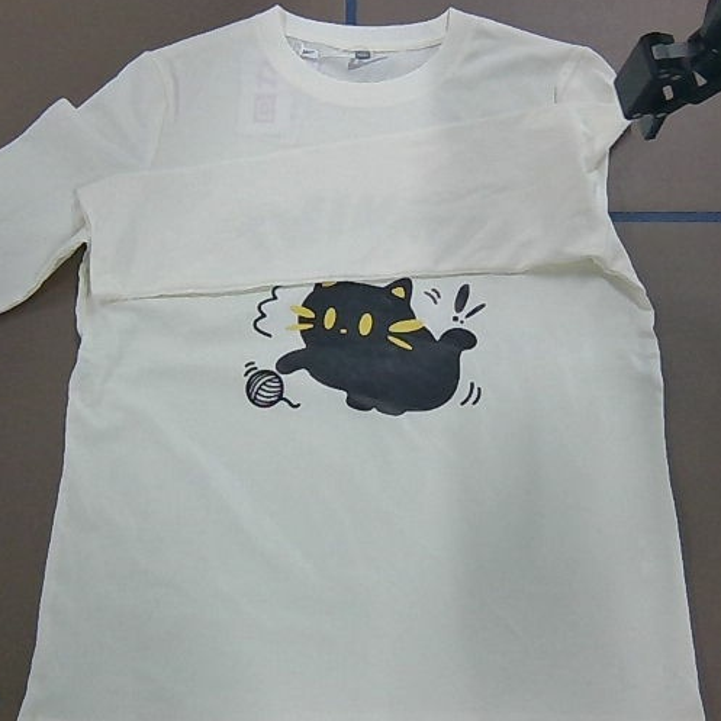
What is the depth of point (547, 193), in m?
0.894
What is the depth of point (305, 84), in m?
0.938
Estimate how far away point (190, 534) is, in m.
0.797
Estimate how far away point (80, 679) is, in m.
0.757
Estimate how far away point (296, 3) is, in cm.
98.0
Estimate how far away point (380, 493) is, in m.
0.810
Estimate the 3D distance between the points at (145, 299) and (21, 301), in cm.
10.6
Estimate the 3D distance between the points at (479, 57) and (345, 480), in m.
0.421
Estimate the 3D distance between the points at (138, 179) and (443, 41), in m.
0.315
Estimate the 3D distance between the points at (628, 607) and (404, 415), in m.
0.229
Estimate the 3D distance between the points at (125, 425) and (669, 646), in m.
0.460
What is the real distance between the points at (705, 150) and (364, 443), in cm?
41.8
